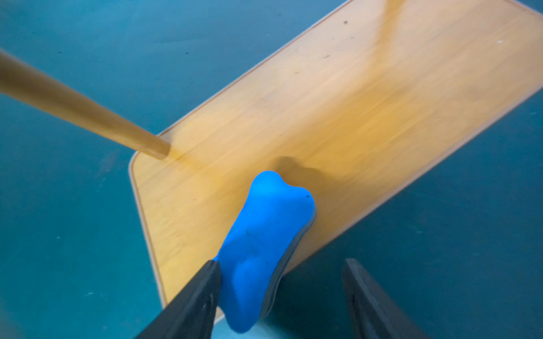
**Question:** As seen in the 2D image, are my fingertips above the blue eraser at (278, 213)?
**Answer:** No.

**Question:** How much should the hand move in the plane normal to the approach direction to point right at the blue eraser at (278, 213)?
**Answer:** It's 0.1 inches left and 0.9 inches up in the gripper's frame.

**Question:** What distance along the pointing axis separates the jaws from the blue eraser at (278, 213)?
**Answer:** Still 0.7 inches.

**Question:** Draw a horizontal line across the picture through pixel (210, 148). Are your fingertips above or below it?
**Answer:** In the picture, the fingertips are below pixel (210, 148).

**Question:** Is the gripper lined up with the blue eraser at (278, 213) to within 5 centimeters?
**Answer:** yes

